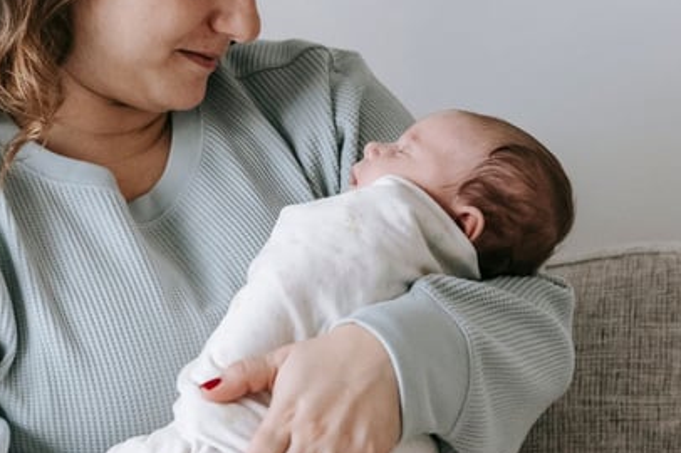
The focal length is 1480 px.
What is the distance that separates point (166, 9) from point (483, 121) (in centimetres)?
35

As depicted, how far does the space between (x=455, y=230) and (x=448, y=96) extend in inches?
32.7

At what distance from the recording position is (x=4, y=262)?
4.94 feet

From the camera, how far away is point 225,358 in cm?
137

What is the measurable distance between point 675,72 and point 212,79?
33.3 inches

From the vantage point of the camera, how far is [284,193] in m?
1.71

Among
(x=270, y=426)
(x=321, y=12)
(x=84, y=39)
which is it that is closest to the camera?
(x=270, y=426)

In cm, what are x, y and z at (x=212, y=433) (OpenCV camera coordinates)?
(-11, 19, 133)

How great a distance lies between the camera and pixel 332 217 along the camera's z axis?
4.74 ft

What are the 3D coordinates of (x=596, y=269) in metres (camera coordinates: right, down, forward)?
(0.33, 0.05, 1.91)

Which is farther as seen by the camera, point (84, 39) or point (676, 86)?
point (676, 86)

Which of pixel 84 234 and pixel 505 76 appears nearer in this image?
pixel 84 234

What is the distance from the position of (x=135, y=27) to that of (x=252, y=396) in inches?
16.7

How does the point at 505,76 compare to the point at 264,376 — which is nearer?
the point at 264,376

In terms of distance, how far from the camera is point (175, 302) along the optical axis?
61.1 inches

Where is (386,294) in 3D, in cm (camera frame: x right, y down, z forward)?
(5, 7, 149)

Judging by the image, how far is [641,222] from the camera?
2349 mm

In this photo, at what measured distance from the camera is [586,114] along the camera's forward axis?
2309 mm

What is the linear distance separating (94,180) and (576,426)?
69 cm

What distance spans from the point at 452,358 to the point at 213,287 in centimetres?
29

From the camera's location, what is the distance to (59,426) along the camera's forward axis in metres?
1.49

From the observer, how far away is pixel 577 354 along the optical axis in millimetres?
1866

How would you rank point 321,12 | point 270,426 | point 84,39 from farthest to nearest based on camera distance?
point 321,12 > point 84,39 > point 270,426
